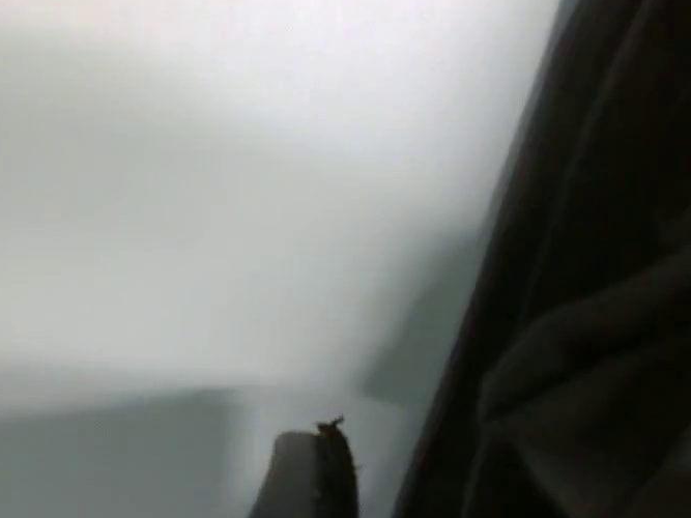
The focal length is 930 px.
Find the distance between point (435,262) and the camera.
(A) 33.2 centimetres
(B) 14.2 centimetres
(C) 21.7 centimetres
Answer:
B
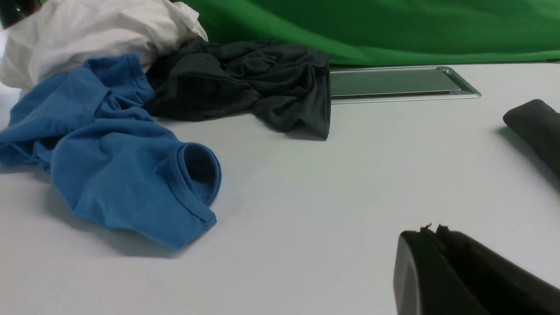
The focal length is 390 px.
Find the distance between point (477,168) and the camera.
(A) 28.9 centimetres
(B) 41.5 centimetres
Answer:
B
